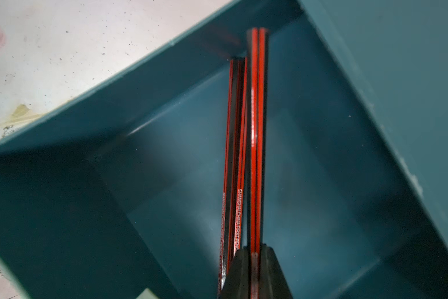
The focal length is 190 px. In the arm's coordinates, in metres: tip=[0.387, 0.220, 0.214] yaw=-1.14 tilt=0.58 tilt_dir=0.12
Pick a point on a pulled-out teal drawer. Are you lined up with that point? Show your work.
Pulled-out teal drawer: pixel (157, 77)
Spot straight below the gripper: (253, 258)
Error right in the image ≈ -0.047 m
Error up in the image ≈ 0.081 m
Image right, in the arm's axes = (cos(yaw), sin(yaw)) = (cos(-1.14), sin(-1.14)) = (0.418, -0.909)
Image up, in the arm's axes = (-sin(yaw), cos(yaw)) = (0.909, 0.418)
Move = error right · image right + error up · image up = -0.047 · (0.418, -0.909) + 0.081 · (0.909, 0.418) = (0.054, 0.077) m
Target = tip + move = (0.387, 0.220) + (0.054, 0.077) = (0.441, 0.297) m
Length of the move = √(0.054² + 0.077²) = 0.094 m
Lined up (within 0.02 m)? 0.094 ≥ 0.02, so no
